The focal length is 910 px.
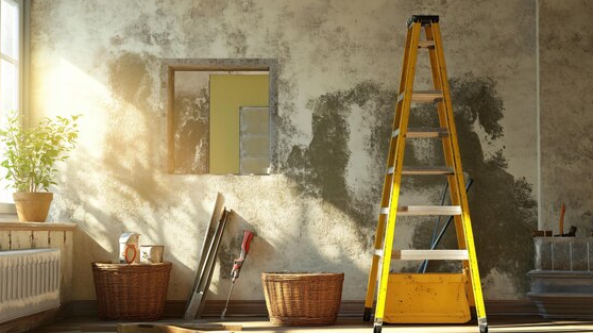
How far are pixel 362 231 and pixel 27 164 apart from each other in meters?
2.55

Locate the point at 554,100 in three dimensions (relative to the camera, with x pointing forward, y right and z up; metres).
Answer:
(6.98, 1.98, 0.51)

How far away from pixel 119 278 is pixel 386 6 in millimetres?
2910

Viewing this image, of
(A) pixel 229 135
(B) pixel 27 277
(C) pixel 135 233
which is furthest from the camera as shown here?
(A) pixel 229 135

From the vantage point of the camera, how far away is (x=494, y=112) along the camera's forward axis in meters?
7.06

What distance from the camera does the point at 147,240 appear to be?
7079 mm

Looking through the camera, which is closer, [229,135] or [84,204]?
[84,204]

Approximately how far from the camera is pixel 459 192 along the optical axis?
5.84 metres

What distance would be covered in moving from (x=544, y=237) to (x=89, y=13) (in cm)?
390

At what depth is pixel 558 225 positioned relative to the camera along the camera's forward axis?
6.88 meters

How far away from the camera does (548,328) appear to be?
6004 millimetres

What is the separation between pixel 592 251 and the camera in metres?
6.58

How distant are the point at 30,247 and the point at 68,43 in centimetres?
187

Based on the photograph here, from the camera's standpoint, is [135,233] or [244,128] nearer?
[135,233]

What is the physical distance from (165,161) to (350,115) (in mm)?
1488

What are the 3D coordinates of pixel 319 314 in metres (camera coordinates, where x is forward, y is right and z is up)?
(6.30, 0.16, -1.02)

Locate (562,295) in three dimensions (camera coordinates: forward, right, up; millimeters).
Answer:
(6506, 1911, -923)

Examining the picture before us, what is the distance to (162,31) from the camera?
7152 millimetres

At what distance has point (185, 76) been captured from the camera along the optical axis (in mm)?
12488

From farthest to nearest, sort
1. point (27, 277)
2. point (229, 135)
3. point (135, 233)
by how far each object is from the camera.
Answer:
point (229, 135)
point (135, 233)
point (27, 277)

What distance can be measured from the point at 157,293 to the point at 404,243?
6.28 feet

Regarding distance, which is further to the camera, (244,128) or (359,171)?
(244,128)

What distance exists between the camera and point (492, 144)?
705 cm
